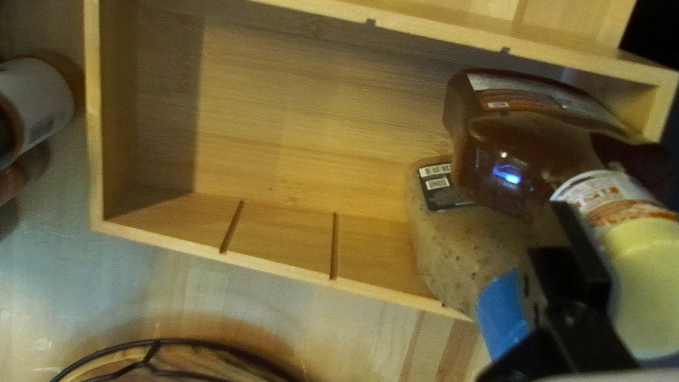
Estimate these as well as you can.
Question: From the camera, how far is pixel (435,14) in mm?
Answer: 329 mm.

Question: From the camera's point of view, which is nearer: pixel (141,208) or the brown bottle at (510,155)?
Answer: The brown bottle at (510,155).

Question: The brown bottle at (510,155) to pixel (131,122), how far in mm?
Answer: 236 mm.

Question: Which is farther away in this picture, pixel (675,235) or pixel (52,168)?
Answer: Pixel (52,168).

Question: Next, the distance between pixel (675,235) and pixel (90,125). (in mm)
Answer: 282 mm.

Question: What is the distance between the camera and pixel (90,125) in mm?
Answer: 319 mm.

Question: Checking: how far is pixel (409,18) from my camera right now in mm?
Answer: 268 mm.

